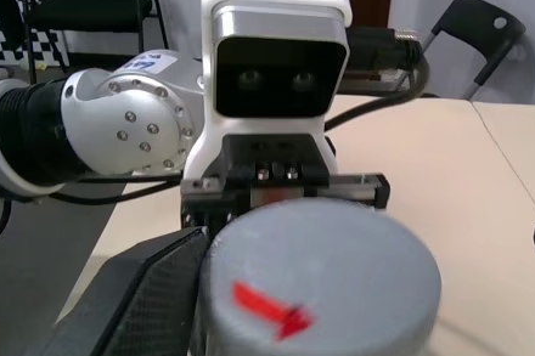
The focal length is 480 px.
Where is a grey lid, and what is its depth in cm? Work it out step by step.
Location: (334, 259)
Endpoints: (201, 291), (439, 291)
Apparent size = 439 − 201 = 238 px
True size ≈ 4.5 cm
Distance = focal length × true size ÷ apparent size = 480 × 4.5 ÷ 238 = 9.1 cm
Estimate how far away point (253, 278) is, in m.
0.09
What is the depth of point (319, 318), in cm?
8.3
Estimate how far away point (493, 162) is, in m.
0.54
